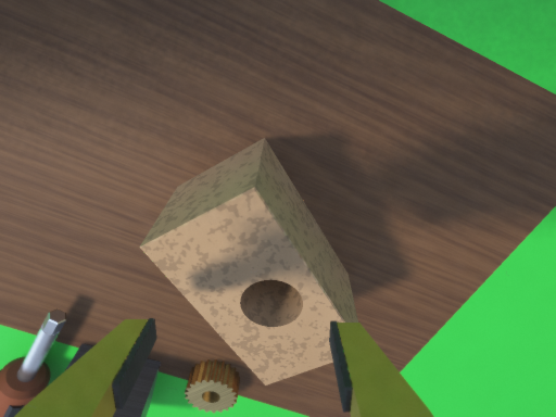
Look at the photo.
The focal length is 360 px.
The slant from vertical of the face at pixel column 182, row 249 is 90°.
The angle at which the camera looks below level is 61°.
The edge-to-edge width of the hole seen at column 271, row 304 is 0.023 m.
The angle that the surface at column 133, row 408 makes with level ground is 90°.
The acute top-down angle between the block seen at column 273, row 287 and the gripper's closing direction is 59°.
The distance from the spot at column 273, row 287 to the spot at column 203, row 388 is 0.097 m.
